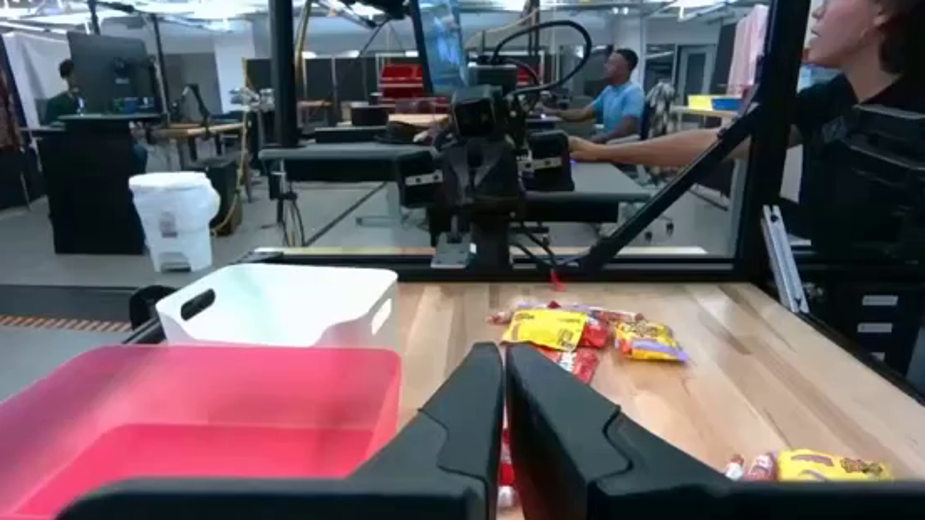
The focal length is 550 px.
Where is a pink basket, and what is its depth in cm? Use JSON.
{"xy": [165, 410], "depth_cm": 42.0}
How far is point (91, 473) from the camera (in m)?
0.386
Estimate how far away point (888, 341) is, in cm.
74.7
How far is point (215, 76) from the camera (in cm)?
466.2
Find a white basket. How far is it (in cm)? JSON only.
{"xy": [287, 306], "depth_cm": 59.5}
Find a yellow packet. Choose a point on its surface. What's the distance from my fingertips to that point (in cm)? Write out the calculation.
Where the fingertips would meet: pixel (504, 365), depth ≈ 11.0 cm
Yellow packet: pixel (547, 329), depth ≈ 58.1 cm
Ahead = object depth - fingertip depth = 58.1 - 11.0 = 47.1 cm
Right of the fingertips ≈ 8.9 cm
Down from the fingertips ≈ 4.4 cm
Distance = √(ahead² + right² + down²) = √(47.1² + 8.9² + 4.4²) = 48.1 cm
